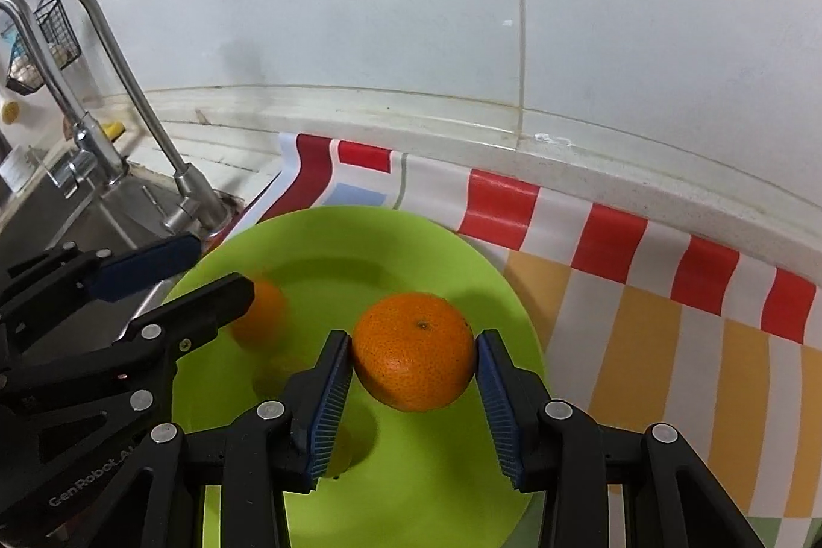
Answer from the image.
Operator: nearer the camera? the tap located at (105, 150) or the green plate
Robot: the green plate
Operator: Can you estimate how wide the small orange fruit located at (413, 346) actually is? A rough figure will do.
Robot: roughly 4 cm
